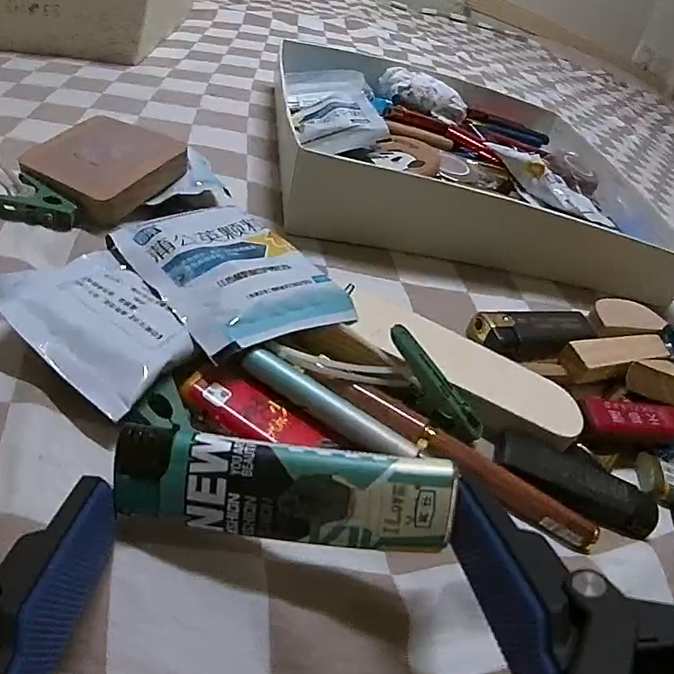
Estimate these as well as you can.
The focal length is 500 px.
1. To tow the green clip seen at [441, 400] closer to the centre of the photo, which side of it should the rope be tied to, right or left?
Left.
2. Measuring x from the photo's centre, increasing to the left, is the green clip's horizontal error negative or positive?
Negative.
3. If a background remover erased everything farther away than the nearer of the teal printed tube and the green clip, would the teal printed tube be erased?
No.
